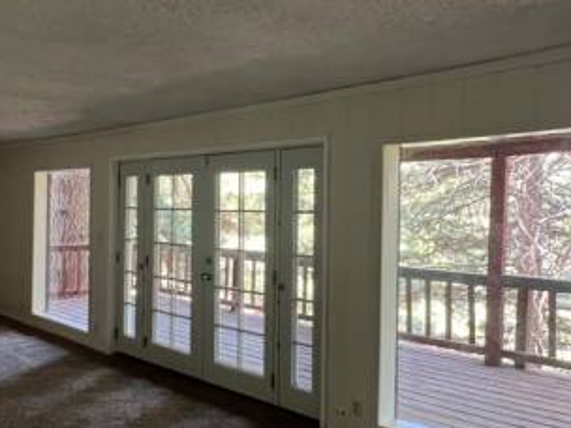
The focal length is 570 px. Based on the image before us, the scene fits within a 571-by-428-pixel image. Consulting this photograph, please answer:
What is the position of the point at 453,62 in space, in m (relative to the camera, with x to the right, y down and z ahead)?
(0.90, -0.82, 3.13)

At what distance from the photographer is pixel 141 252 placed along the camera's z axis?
5503 mm

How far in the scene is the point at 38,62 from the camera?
3152 millimetres

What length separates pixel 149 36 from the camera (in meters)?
2.66

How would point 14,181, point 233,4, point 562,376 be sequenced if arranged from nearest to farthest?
point 233,4 → point 562,376 → point 14,181

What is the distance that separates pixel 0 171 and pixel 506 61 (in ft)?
21.5

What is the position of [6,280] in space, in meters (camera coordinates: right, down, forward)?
(-3.58, 0.85, 7.26)

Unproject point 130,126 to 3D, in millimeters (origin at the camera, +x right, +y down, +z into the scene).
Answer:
(-1505, -845, 5507)

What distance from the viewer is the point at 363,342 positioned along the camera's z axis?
3.71 meters

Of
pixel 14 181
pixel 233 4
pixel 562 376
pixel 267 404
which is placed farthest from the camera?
pixel 14 181

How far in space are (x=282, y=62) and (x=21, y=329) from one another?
511cm

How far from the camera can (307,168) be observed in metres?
4.13

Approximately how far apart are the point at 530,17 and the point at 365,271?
1.82 meters

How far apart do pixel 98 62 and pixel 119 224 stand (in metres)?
2.82

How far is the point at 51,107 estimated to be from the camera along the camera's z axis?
4600 millimetres

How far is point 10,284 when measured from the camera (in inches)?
283

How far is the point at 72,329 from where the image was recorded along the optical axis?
621 cm

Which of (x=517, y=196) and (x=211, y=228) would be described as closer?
(x=211, y=228)

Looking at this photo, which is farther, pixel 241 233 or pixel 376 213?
pixel 241 233

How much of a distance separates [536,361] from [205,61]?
4.18 m

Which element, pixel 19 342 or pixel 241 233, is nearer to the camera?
pixel 241 233

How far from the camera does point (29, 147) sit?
689cm

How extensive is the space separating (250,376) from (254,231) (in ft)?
3.75
